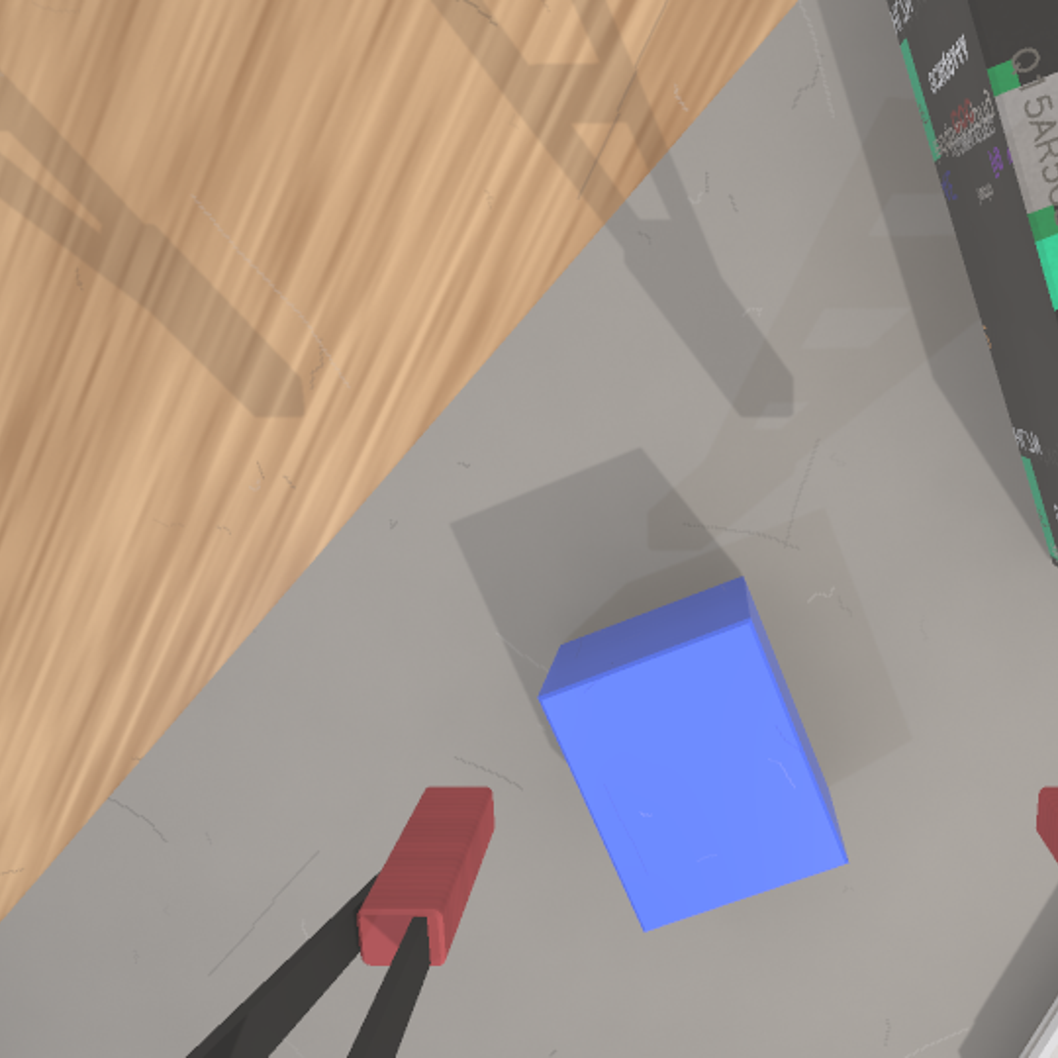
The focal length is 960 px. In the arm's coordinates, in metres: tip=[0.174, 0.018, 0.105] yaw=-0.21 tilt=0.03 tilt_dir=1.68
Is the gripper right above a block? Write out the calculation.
Block: at (692, 757)
Spot straight below the gripper: (751, 722)
Gap right in the image ≈ -0.011 m
Gap up in the image ≈ -0.006 m
Image right, in the arm's axes = (cos(yaw), sin(yaw)) = (cos(-0.21), sin(-0.21)) = (0.978, -0.208)
Image up, in the arm's axes = (-sin(yaw), cos(yaw)) = (0.208, 0.978)
Move = gap right × image right + gap up × image up = -0.011 × (0.978, -0.208) + (-0.006) × (0.208, 0.978) = (-0.012, -0.004) m
New position = tip + move = (0.174, 0.018) + (-0.012, -0.004) = (0.162, 0.014) m
Length of the move = √((-0.012)² + (-0.004)²) = 0.013 m
Lined up (within 0.02 m)? 0.013 < 0.02, so yes
